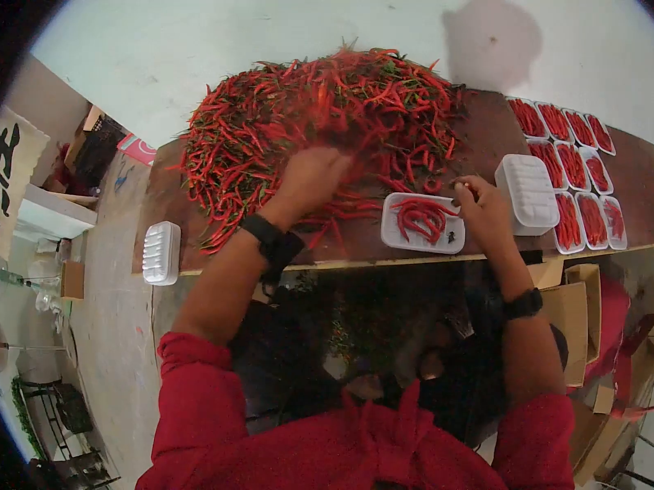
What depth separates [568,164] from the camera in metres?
0.35

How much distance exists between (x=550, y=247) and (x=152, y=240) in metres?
0.82

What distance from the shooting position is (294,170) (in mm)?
320

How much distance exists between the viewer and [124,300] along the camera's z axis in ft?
2.96

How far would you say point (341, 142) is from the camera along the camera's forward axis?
1.310ft

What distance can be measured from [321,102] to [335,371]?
2.147 ft

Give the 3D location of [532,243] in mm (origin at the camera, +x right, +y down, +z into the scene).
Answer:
(365, -8, 339)

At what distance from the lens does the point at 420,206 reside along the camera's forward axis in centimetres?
38.3

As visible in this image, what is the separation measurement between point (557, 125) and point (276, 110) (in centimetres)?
66.9

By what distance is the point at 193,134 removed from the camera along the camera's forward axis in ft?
1.59

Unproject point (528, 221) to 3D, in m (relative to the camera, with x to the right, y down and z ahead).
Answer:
(0.303, -0.041, 0.291)

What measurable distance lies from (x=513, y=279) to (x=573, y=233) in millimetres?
314

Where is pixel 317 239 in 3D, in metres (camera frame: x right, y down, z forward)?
(-0.016, -0.009, 0.421)

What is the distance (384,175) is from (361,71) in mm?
204

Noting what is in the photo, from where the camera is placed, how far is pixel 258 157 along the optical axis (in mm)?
463

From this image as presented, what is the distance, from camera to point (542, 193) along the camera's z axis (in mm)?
285

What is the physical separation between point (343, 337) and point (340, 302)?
97 mm

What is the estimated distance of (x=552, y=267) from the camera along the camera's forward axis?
39.0 centimetres
